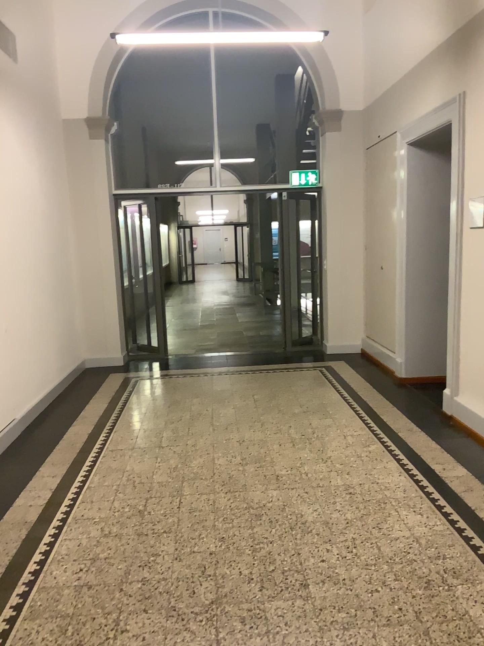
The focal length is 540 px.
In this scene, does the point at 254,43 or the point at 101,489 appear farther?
the point at 254,43

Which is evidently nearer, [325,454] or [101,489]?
[101,489]

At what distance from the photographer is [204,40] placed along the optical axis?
3.81 m

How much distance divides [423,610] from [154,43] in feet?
12.5

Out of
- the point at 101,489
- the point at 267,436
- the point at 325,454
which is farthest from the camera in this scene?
the point at 267,436

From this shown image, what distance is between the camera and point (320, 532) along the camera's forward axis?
2744 mm

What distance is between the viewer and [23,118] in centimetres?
472

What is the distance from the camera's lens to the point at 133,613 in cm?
220

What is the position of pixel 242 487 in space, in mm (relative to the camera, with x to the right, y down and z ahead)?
(6, 1048, 3291)

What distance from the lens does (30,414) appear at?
4598 mm

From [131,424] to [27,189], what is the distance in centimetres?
226

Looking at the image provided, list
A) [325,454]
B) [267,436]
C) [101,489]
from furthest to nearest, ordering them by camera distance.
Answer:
[267,436]
[325,454]
[101,489]

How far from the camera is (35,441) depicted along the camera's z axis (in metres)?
4.14

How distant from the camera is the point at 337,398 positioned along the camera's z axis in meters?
4.95

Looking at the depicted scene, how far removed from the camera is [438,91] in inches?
168

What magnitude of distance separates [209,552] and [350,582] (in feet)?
2.25

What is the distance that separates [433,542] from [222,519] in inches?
42.7

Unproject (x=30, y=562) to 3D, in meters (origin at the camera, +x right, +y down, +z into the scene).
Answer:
(-1.01, 1.18, 2.58)

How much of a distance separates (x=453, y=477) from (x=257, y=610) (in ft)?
5.50

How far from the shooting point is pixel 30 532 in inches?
111

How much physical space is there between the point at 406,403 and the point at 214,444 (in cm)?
179

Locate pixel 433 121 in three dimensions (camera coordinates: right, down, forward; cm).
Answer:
(156, -157, 434)
